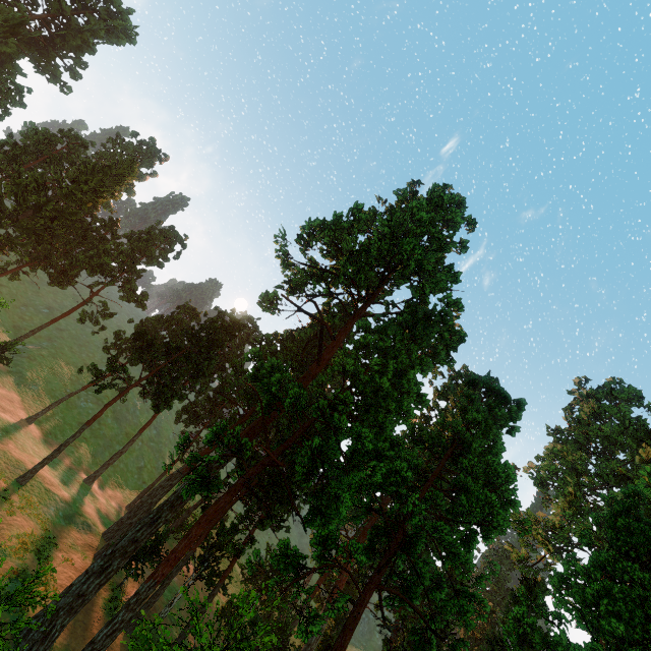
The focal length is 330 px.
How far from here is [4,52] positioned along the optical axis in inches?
2202

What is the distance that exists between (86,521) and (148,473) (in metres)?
26.5

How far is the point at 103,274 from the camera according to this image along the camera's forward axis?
151 ft

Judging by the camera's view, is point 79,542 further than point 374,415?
Yes

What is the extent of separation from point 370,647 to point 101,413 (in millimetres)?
81314

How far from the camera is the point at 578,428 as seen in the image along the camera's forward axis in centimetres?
5006

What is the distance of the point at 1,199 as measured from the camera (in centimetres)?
4200

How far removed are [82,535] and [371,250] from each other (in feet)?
122

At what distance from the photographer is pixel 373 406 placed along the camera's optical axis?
62.3 feet

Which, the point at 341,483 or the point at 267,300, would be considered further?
the point at 267,300

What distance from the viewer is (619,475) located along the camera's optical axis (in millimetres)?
40250

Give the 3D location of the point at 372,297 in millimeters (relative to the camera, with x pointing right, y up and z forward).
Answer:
(4777, 2825, 32875)

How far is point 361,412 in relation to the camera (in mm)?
20203

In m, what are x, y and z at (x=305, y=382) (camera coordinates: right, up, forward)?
(-1.66, -4.81, 27.27)

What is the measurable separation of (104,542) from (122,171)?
50384mm

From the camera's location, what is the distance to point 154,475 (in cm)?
5753

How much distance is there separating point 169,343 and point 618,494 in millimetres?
53591

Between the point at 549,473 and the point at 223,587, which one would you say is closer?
the point at 223,587

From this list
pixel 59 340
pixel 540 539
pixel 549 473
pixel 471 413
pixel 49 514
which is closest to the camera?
pixel 471 413

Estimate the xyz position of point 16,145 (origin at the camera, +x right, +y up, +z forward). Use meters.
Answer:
(-43.84, 25.49, 46.22)

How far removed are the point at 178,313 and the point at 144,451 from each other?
94.5ft

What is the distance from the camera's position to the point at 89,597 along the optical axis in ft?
60.4

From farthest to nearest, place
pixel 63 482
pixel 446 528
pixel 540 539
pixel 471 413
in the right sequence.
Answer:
pixel 540 539 → pixel 63 482 → pixel 471 413 → pixel 446 528
